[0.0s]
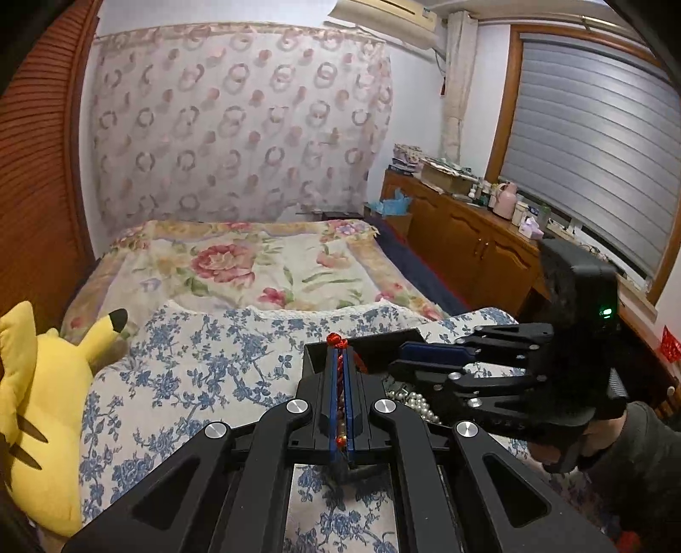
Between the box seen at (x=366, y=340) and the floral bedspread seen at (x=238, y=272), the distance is 75.6 centimetres.
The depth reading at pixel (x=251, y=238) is 112.1 centimetres.
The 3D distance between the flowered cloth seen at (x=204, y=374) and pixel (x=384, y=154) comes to 221.2 centimetres.
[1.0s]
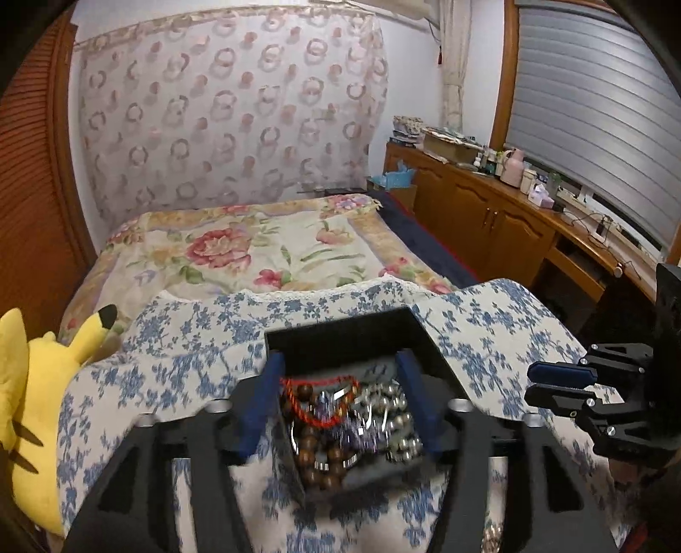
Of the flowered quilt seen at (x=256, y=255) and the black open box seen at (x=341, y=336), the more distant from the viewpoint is the flowered quilt.
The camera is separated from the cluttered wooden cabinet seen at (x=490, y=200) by 122.4 centimetres.
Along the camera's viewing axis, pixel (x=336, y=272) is 83.2 centimetres out.
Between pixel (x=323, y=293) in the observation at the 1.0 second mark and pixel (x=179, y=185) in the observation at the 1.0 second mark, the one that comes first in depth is pixel (x=323, y=293) in the observation at the 1.0 second mark.
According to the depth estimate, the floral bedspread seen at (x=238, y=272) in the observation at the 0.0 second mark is 89.9 centimetres from the camera.
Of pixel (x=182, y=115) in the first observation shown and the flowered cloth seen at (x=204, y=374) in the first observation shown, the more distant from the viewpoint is pixel (x=182, y=115) in the first observation shown.
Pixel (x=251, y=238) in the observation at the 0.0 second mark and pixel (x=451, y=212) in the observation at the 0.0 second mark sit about 122.5 centimetres from each other.
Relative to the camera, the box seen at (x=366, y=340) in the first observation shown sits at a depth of 26.3 centimetres.
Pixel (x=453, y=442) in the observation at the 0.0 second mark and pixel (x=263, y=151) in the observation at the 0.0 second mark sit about 197.0 centimetres from each other.
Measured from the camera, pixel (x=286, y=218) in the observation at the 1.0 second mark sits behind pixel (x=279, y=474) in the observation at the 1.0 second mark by 95.8 centimetres.
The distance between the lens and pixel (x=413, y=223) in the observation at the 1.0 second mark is 115.0 centimetres.
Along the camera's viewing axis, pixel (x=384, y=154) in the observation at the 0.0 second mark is 199.9 centimetres out.
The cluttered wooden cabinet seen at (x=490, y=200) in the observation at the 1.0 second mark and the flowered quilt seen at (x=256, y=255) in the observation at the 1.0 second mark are 123.8 centimetres apart.
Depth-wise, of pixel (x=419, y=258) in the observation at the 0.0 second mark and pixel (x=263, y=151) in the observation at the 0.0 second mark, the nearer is pixel (x=419, y=258) in the observation at the 0.0 second mark.
